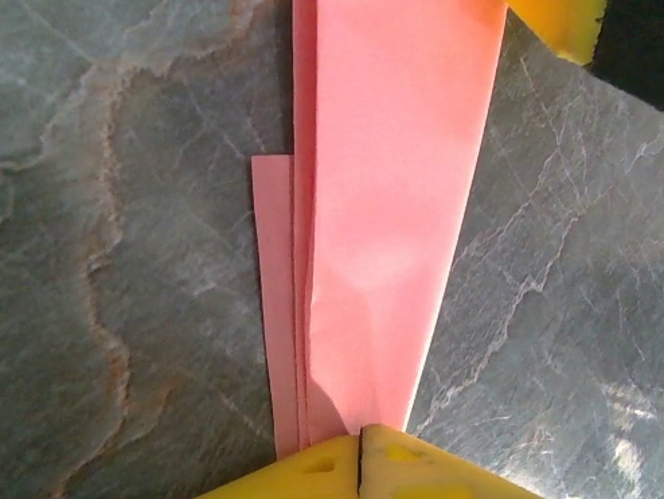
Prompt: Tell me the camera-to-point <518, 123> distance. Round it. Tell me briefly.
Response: Roughly 12cm.

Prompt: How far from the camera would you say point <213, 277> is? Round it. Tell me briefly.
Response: Point <213, 277> sits about 8cm away.

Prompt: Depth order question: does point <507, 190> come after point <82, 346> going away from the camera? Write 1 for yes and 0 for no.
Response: 1

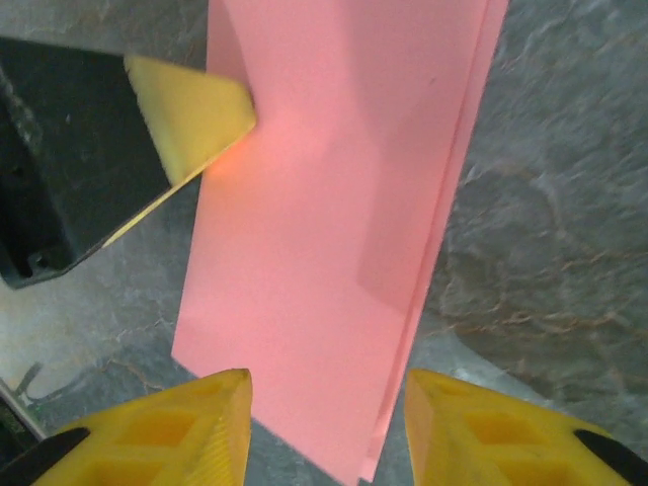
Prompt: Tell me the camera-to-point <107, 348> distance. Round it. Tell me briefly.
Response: Roughly 23cm.

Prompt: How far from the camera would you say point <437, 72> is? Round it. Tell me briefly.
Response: Point <437, 72> sits about 10cm away.

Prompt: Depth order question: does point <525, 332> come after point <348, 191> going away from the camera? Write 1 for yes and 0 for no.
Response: 0

